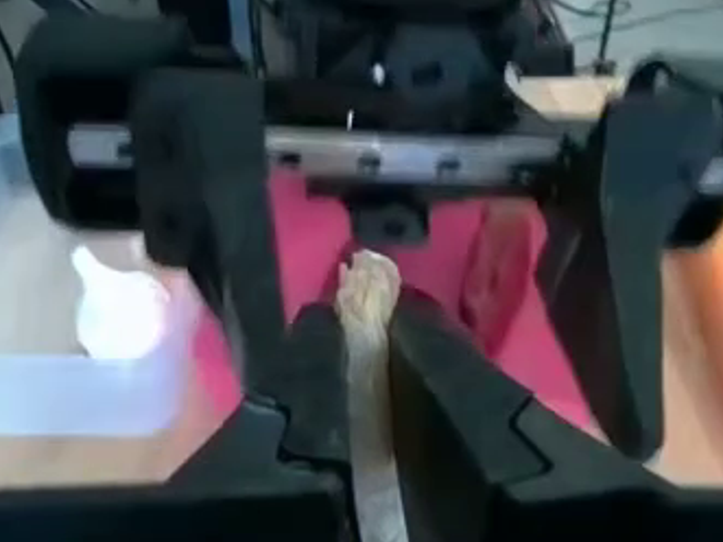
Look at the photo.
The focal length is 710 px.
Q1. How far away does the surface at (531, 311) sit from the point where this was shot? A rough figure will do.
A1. The surface at (531, 311) sits 0.43 metres from the camera.

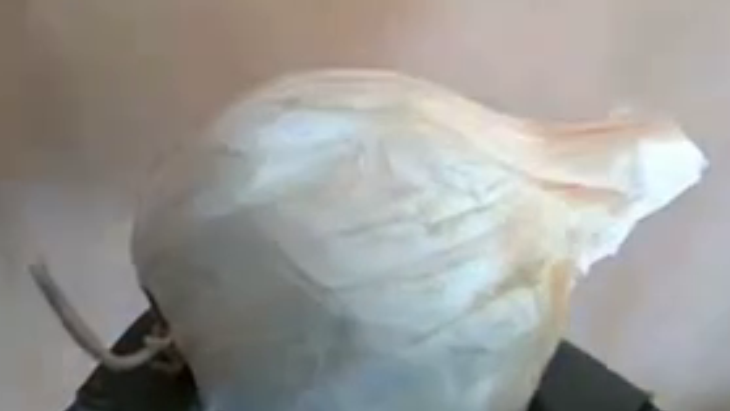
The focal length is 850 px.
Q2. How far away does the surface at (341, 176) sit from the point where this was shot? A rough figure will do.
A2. The surface at (341, 176) sits 0.07 metres from the camera.

